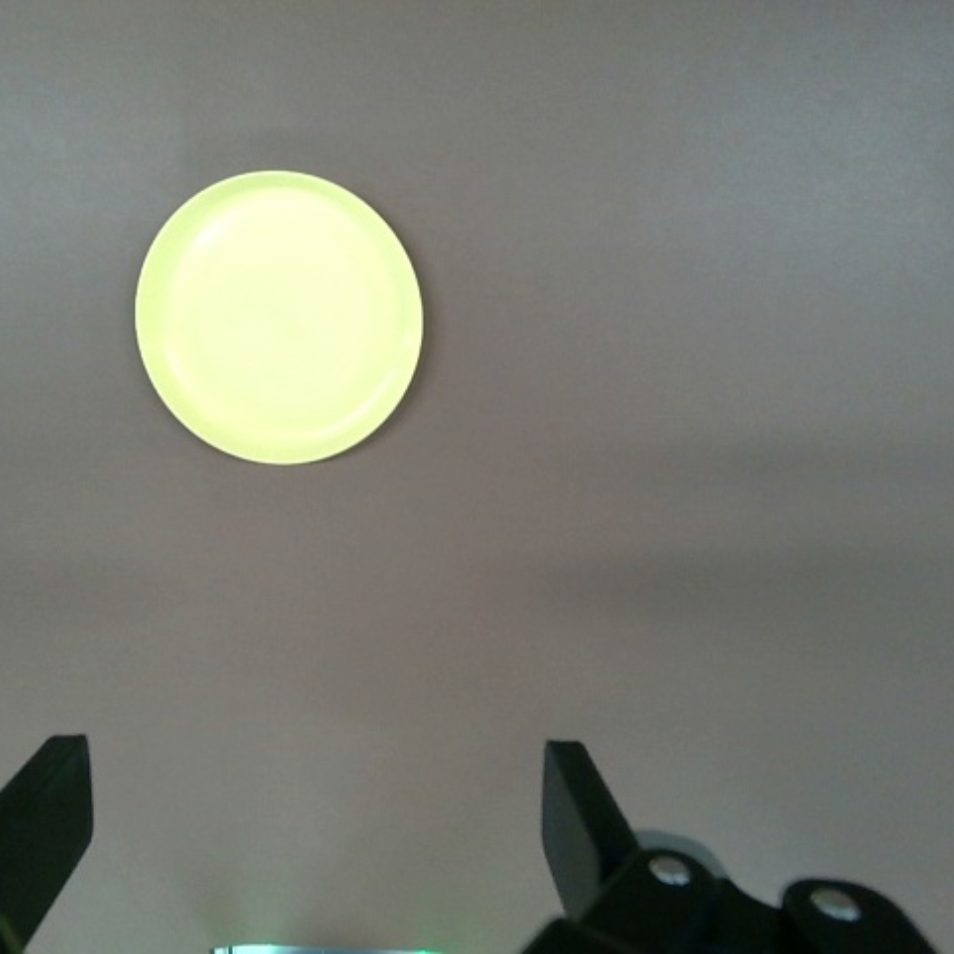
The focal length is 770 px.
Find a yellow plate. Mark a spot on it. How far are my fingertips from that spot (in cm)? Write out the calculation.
Where the fingertips would meet: pixel (326, 760), depth ≈ 16.4 cm
Yellow plate: pixel (277, 320), depth ≈ 50.2 cm
Forward = object depth − fingertip depth = 50.2 − 16.4 = 33.8 cm
Right of the fingertips ≈ -5.4 cm
Down from the fingertips ≈ -16.4 cm
Straight-line distance = √(forward² + right² + down²) = √(33.8² + (-5.4)² + (-16.4)²) = 38.0 cm
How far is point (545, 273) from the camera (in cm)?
49.0
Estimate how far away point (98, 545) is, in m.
0.549
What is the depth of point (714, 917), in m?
0.098
